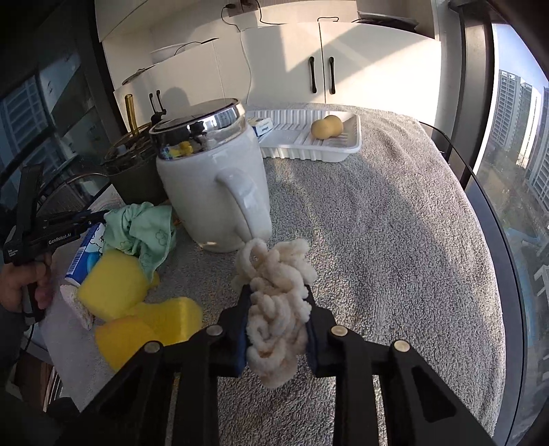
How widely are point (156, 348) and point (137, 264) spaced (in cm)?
12.6

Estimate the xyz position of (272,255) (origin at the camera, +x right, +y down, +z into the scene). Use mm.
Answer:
(-1, 9, 110)

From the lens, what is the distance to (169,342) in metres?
0.113

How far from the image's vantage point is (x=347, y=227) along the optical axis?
19.3 centimetres

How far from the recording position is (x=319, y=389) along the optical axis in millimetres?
106

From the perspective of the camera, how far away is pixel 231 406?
104 mm

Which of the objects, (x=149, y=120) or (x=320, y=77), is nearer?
(x=320, y=77)

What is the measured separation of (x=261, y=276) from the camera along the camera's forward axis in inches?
4.24

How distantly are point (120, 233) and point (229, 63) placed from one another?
743 mm

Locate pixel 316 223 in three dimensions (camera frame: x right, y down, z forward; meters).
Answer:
(0.040, -0.014, 0.201)

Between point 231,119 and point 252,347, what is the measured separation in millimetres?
133

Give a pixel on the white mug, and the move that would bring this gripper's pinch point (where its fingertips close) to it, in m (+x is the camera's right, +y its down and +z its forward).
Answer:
(213, 185), offset (-0.044, -0.073, 0.008)

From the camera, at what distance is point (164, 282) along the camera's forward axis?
176 millimetres

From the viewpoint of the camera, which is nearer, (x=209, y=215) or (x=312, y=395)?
(x=312, y=395)

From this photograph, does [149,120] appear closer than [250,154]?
No

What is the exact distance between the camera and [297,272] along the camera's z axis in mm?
103

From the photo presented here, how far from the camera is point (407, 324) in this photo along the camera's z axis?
0.124 metres

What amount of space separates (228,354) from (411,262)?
16.4 centimetres
